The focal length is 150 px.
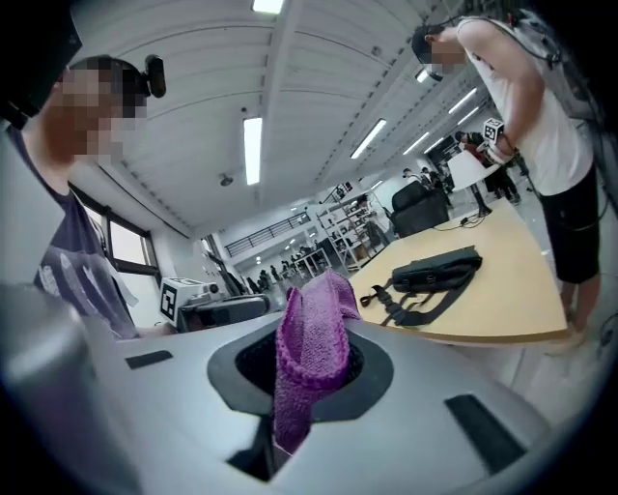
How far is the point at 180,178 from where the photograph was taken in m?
1.708

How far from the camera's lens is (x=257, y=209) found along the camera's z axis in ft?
11.801

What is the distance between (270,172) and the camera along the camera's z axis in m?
2.832

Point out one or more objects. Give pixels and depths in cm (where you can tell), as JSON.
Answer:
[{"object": "cloth", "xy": [310, 360]}, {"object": "backpack", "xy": [434, 271], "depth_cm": 37.0}]

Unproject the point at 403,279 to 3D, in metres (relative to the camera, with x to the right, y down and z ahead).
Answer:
(0.362, 0.137, 0.480)

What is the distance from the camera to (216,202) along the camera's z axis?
9.065 feet

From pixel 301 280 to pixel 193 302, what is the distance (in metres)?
4.600

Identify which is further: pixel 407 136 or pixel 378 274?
pixel 407 136

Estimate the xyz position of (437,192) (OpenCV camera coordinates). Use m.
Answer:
(1.050, -0.404, 0.898)

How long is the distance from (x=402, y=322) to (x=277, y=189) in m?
3.734

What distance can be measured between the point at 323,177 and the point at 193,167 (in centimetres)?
319.3

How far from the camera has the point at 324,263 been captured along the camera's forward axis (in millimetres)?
4774

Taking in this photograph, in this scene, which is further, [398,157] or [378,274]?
[398,157]

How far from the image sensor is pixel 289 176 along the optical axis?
10.780ft

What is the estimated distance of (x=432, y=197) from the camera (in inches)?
37.27

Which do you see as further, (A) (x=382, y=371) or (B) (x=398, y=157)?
(B) (x=398, y=157)

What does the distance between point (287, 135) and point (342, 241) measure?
9.230 ft

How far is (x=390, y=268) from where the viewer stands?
78.0 centimetres
